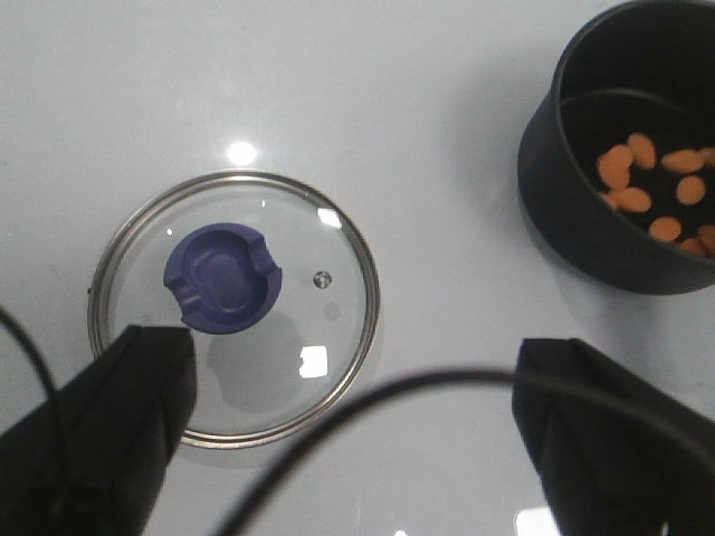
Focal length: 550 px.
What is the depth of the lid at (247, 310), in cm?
34.7
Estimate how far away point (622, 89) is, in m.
0.396
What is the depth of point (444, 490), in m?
0.315
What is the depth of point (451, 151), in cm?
38.2
